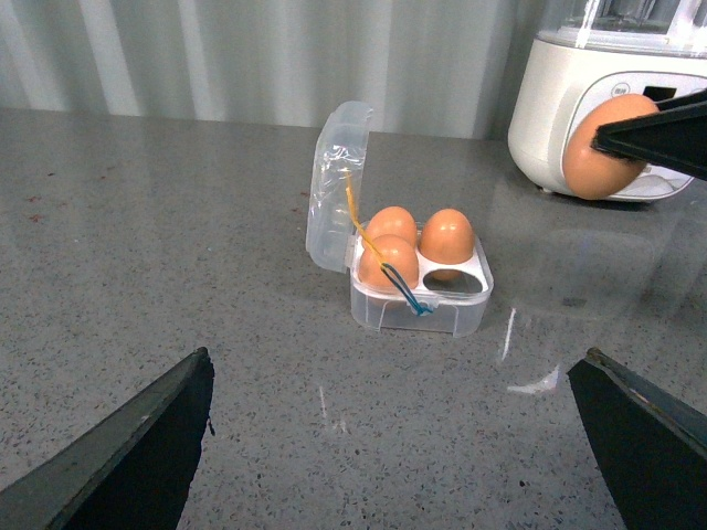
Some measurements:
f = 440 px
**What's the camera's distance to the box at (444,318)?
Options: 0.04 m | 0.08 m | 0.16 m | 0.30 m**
0.30 m

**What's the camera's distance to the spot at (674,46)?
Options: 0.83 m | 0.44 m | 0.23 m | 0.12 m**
0.44 m

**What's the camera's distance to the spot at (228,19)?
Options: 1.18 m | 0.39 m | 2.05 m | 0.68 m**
0.68 m

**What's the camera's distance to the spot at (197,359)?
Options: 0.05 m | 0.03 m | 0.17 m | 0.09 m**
0.09 m

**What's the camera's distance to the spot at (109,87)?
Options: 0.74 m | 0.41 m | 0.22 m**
0.74 m

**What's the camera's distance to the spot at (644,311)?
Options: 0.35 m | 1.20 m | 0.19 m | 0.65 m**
0.35 m

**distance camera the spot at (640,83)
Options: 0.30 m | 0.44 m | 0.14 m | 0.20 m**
0.44 m

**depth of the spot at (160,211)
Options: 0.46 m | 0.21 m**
0.46 m

